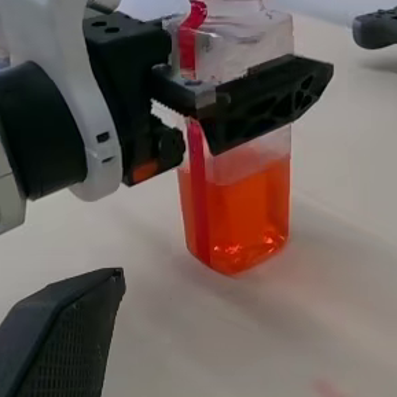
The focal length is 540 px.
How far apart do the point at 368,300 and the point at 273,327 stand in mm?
54

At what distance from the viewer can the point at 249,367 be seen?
238 mm

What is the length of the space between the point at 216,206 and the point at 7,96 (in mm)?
123

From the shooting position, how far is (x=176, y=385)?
9.15 inches

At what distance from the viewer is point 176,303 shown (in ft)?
0.922

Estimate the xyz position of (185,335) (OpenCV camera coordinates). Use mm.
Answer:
(-6, 66, 259)

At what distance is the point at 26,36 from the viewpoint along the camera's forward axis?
21.1cm

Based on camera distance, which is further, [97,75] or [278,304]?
[278,304]

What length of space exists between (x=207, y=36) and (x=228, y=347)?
14.2cm

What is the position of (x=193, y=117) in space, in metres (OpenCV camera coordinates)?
(-0.002, -0.032, 0.218)

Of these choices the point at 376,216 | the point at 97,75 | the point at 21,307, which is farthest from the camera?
the point at 376,216

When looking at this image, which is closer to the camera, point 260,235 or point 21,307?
point 21,307

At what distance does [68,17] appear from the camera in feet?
0.640

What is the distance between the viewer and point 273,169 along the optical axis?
300mm

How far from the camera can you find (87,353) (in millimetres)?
84

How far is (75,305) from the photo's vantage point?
81 millimetres

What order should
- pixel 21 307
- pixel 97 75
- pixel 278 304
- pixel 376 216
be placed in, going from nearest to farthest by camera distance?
1. pixel 21 307
2. pixel 97 75
3. pixel 278 304
4. pixel 376 216

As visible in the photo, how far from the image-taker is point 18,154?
0.673ft

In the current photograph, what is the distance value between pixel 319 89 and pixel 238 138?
55 mm

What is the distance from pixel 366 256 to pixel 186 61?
14.9cm

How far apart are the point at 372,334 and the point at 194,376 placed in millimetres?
87

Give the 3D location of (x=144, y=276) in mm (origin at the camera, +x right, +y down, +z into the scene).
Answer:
(-29, 44, 302)

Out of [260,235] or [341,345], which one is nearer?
[341,345]
